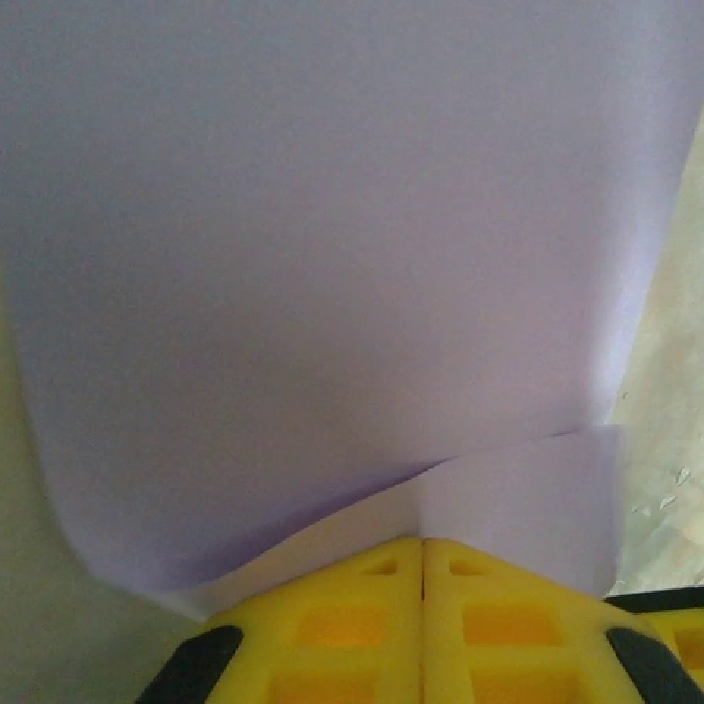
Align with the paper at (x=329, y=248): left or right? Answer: left
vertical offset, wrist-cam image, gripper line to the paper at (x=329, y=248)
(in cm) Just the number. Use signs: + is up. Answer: +5.4
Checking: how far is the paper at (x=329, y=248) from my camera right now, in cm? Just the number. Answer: 6.6
